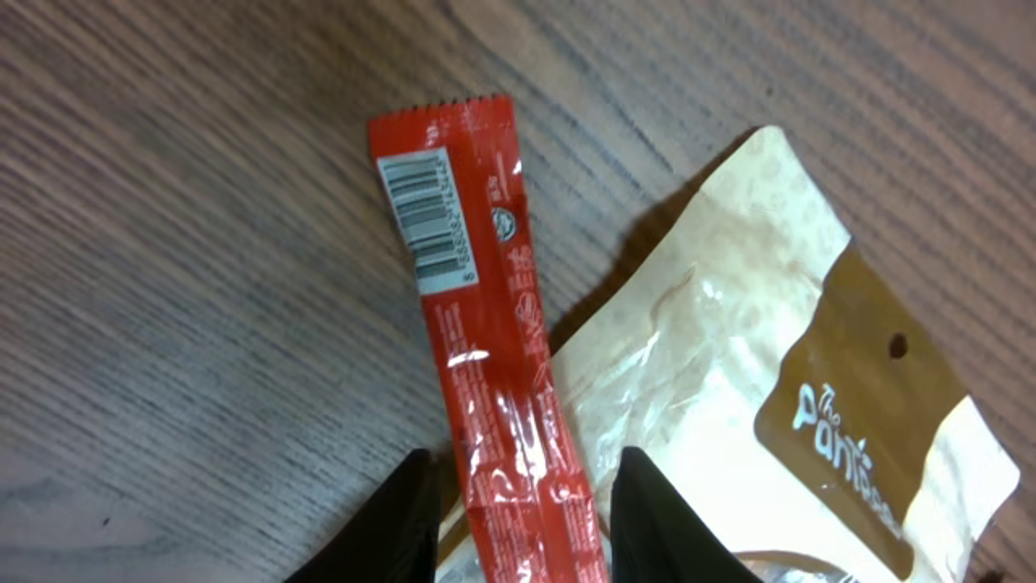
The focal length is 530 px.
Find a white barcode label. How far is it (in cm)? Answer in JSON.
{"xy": [415, 172], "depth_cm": 11.4}
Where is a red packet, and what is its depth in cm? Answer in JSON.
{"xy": [444, 148], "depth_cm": 11.3}
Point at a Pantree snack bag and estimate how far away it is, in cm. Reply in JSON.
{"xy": [753, 365], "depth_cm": 14.4}
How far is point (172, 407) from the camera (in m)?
0.129
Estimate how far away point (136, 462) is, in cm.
13.1
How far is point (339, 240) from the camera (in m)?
0.126
